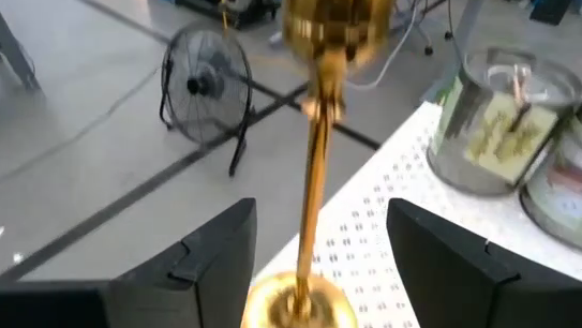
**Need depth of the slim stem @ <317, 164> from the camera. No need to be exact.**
0.1 m

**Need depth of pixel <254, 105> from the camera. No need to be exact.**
2.0 m

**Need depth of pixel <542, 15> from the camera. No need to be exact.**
1.6 m

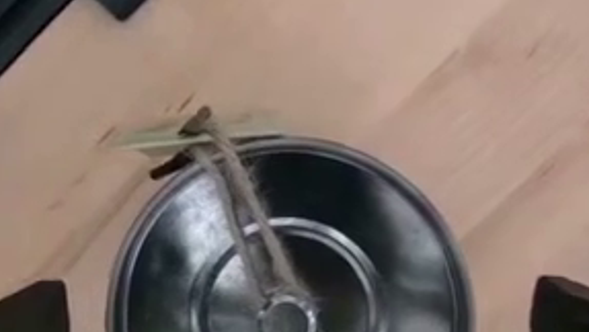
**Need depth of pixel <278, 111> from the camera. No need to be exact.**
0.2 m

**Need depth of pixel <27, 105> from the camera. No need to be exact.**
0.2 m

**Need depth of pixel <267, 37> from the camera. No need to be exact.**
0.2 m

